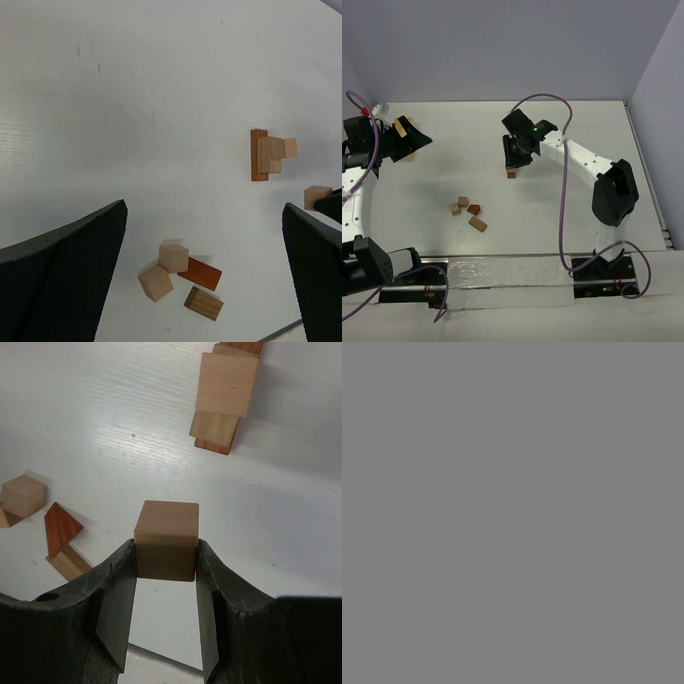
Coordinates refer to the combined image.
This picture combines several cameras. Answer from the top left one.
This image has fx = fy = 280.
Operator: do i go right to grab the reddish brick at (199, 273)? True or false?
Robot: false
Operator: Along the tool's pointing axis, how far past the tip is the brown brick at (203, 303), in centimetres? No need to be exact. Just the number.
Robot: 3
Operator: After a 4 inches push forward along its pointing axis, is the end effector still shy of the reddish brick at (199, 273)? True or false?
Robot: false
